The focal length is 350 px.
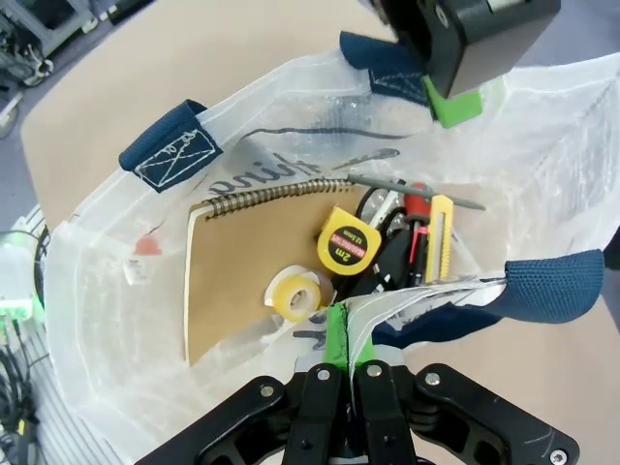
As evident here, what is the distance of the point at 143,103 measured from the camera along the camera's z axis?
457 mm

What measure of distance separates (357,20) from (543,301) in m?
0.493

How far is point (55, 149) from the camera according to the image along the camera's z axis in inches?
18.20

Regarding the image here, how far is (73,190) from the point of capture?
44.6 cm

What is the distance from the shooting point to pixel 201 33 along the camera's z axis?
0.470m

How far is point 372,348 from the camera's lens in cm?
11.9

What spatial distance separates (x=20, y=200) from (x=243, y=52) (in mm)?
1865

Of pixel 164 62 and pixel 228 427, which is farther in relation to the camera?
pixel 164 62

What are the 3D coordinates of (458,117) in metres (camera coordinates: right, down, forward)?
(0.066, -0.055, 0.142)

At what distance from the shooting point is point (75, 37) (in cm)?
168.0

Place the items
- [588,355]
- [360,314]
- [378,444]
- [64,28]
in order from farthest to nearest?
[64,28] → [588,355] → [360,314] → [378,444]

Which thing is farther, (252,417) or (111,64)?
(111,64)

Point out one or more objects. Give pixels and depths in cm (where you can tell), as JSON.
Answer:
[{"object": "yellow knife", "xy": [441, 237]}, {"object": "tan notebook", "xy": [243, 282]}, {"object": "navy handle", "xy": [547, 286], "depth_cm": 10.5}, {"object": "yellow tape measure", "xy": [346, 243]}, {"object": "tape roll", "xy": [295, 295]}]

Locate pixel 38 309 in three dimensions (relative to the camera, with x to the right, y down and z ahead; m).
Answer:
(-0.569, 0.146, 0.566)

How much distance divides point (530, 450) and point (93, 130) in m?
0.602

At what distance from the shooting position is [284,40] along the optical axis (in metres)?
0.456

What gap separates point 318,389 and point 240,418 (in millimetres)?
23

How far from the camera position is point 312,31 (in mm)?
455
